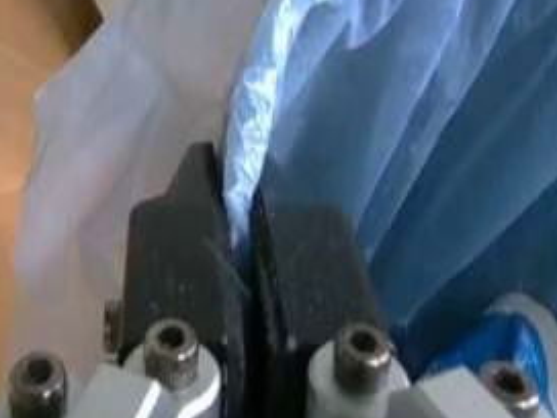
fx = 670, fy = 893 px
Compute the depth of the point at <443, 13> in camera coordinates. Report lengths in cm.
19.0 centimeters.
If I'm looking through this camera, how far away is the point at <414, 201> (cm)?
24.9 centimeters.
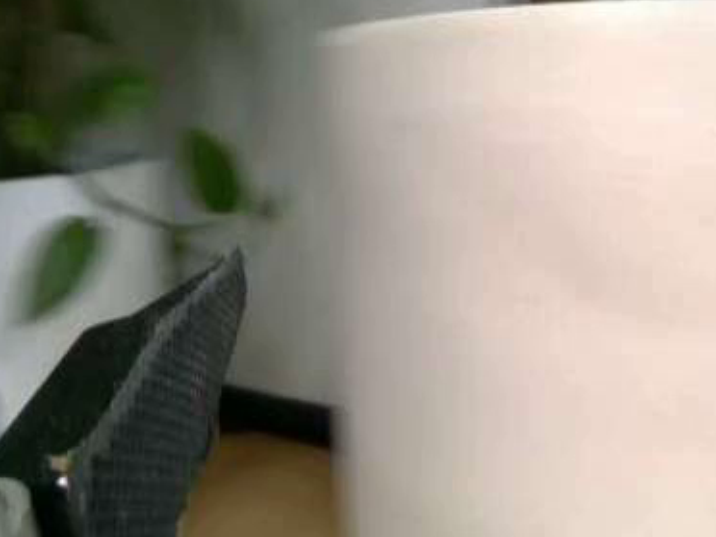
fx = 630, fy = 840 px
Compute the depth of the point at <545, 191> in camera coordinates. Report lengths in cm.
32.2 centimeters.
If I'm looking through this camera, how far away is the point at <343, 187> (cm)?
43.3 centimeters.
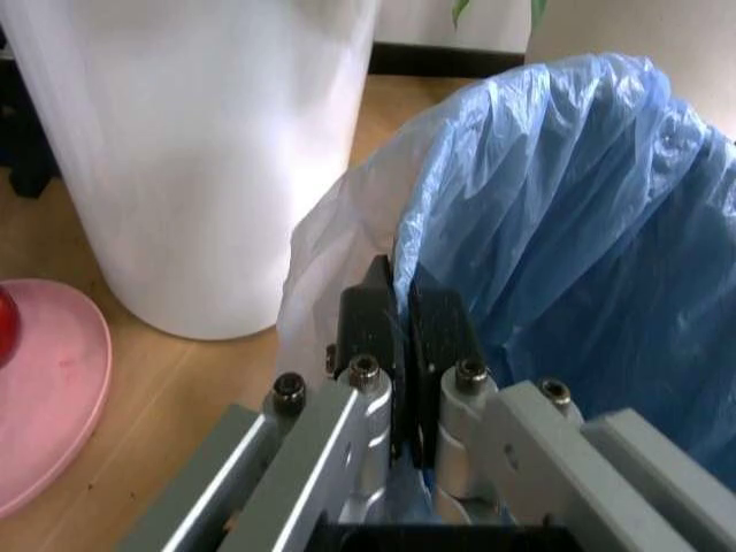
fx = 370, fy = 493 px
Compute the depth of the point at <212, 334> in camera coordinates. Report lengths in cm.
46.7 centimeters.
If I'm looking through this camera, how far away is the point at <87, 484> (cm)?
37.1 centimeters.
